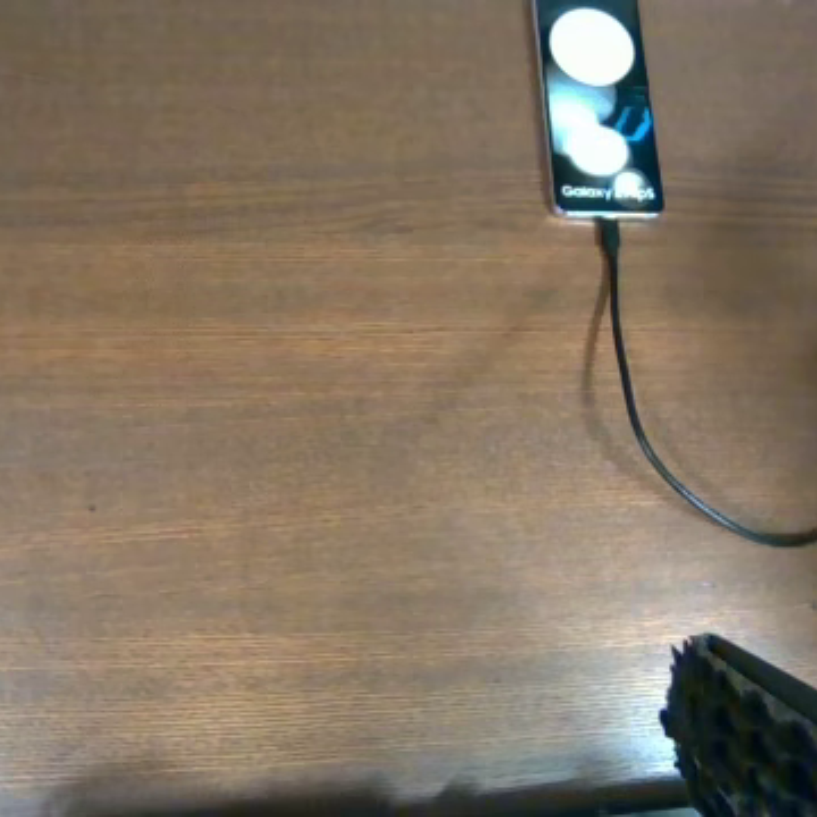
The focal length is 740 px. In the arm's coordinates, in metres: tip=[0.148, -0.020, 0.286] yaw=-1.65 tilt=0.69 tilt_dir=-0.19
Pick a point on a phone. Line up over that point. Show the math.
Phone: at (604, 178)
Where the gripper would land: (282, 604)
Gap right in the image ≈ 0.190 m
Gap up in the image ≈ 0.256 m
Image right, in the arm's axes = (cos(yaw), sin(yaw)) = (cos(-1.65), sin(-1.65)) = (-0.079, -0.997)
Image up, in the arm's axes = (-sin(yaw), cos(yaw)) = (0.997, -0.079)
Move = gap right * image right + gap up * image up = 0.190 * (-0.079, -0.997) + 0.256 * (0.997, -0.079) = (0.240, -0.210) m
Target = tip + move = (0.148, -0.020) + (0.240, -0.210) = (0.388, -0.230) m
Distance to move = sqrt(0.240^2 + (-0.210)^2) = 0.319 m
Already lined up (within 0.02 m)? 0.319 >= 0.02, so no
